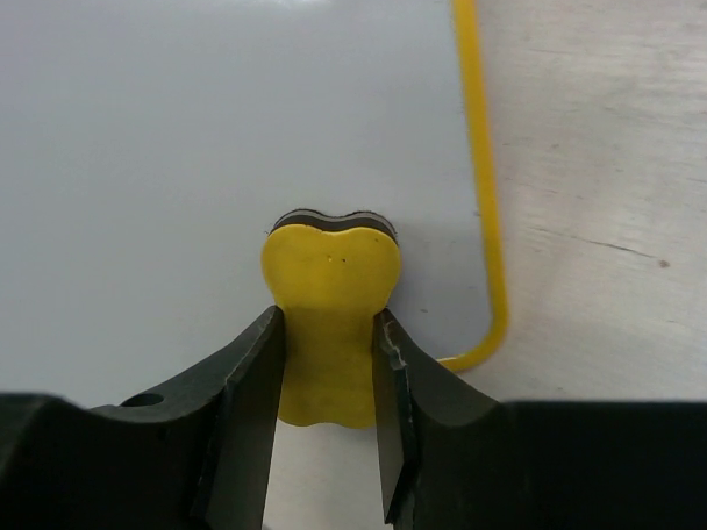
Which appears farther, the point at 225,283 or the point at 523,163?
the point at 225,283

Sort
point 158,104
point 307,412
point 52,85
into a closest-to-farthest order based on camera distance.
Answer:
point 307,412 → point 158,104 → point 52,85

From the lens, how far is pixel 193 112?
0.243 meters

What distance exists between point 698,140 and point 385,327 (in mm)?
114

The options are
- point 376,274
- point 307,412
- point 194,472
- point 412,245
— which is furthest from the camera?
point 412,245

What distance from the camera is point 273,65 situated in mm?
221

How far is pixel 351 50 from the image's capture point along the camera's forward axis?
202mm

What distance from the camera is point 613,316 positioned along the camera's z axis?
14.7 centimetres

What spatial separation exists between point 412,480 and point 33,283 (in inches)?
12.51

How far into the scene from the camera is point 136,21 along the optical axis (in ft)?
0.894

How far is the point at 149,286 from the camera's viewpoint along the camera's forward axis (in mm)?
245

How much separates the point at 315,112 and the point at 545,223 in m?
0.112

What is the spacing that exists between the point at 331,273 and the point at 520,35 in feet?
0.386

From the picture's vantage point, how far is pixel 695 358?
0.445 feet

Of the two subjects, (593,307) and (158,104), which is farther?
(158,104)

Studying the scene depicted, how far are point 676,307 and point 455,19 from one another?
132 millimetres

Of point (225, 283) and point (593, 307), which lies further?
point (225, 283)

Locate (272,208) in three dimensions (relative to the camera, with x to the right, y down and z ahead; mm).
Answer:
(-38, -26, 213)

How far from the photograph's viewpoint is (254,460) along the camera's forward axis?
10.2cm

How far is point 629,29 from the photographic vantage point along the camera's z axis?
0.153m

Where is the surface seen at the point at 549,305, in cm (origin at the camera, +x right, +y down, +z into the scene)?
(6.7, 1.4, 15.6)

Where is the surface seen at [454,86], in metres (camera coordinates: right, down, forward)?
(0.039, -0.070, 0.179)

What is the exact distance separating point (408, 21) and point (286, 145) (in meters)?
0.075
